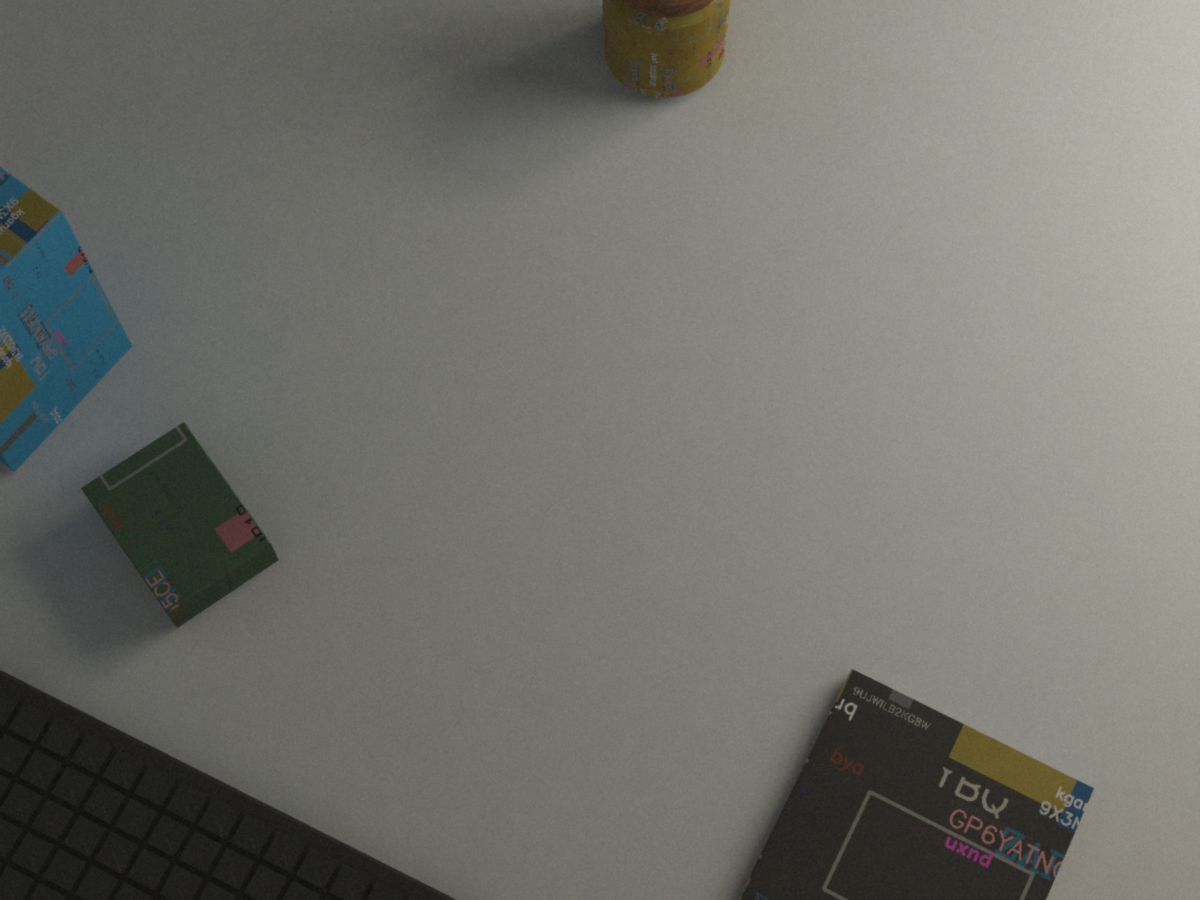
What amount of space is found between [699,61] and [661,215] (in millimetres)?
92

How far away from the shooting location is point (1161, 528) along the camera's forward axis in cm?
107.8

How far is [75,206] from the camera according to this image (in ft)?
3.787

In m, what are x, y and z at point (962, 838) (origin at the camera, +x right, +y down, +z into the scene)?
(0.185, 0.198, 1.002)

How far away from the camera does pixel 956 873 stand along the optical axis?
996mm

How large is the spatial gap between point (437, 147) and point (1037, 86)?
0.362 meters

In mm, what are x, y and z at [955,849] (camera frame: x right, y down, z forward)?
(181, 203, 1000)

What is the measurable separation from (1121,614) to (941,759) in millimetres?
133

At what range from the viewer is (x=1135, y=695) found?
1043 millimetres

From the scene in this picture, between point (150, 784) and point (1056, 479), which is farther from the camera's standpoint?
point (1056, 479)

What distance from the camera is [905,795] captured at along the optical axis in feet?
3.316

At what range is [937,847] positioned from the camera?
1001 millimetres

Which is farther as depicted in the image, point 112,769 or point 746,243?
point 746,243

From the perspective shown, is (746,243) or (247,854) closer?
(247,854)

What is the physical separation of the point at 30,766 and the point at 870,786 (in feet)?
1.418

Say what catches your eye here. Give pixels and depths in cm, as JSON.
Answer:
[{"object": "box", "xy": [180, 524], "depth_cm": 105.0}]

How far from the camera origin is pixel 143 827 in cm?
100.0

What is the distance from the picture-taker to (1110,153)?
1.167 m
